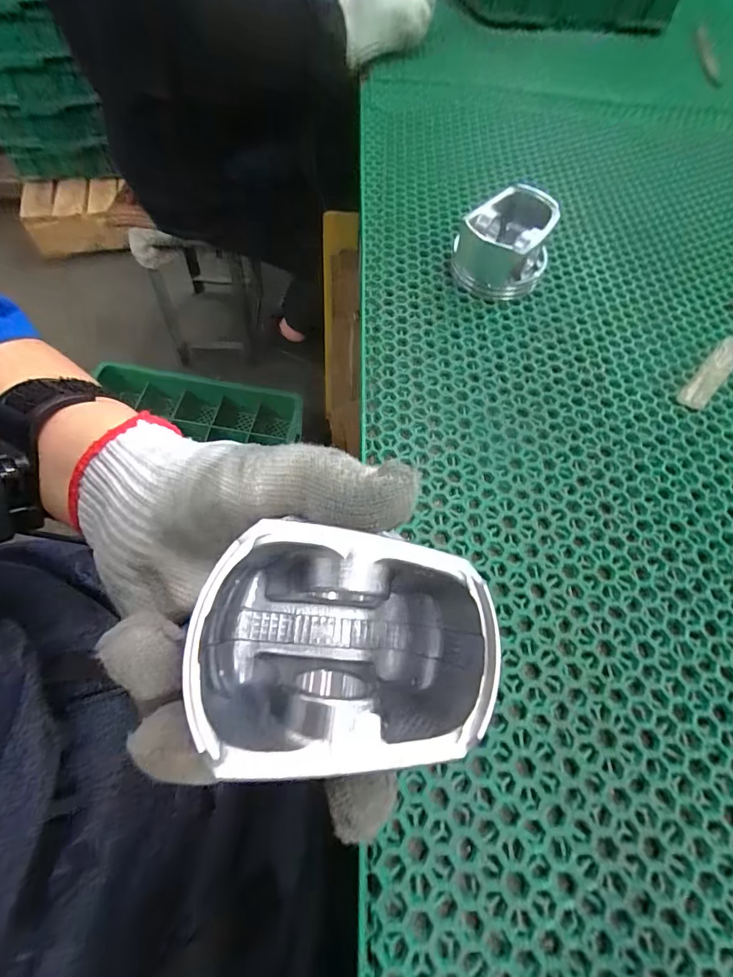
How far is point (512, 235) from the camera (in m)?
0.314
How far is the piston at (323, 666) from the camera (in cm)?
12.2
